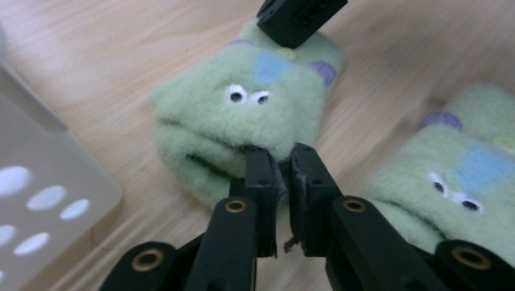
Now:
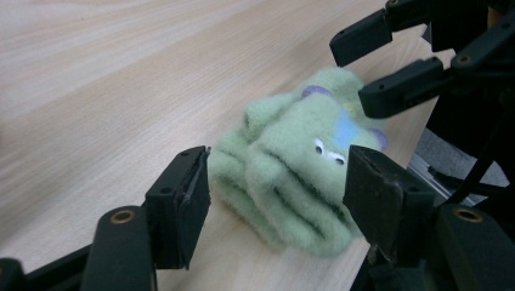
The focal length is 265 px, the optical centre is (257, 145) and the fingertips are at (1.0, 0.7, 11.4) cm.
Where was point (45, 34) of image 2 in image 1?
[156, 72]
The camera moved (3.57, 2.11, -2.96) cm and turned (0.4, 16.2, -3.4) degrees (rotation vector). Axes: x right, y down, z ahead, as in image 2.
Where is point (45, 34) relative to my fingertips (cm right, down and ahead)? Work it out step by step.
Same point in image 1: (156, 72)
Lens distortion: small, but there's too little parallax to triangulate reliably
Depth ~ 15.8 cm
Right of the camera ~ -12.8 cm
Down from the camera ~ -6.7 cm
Offset = (right, down, depth) - fingertips = (-12.8, -6.7, 15.8) - (1.0, 0.7, 11.4) = (-13.8, -7.4, 4.4) cm
Would the fingertips close on that exact spot? no
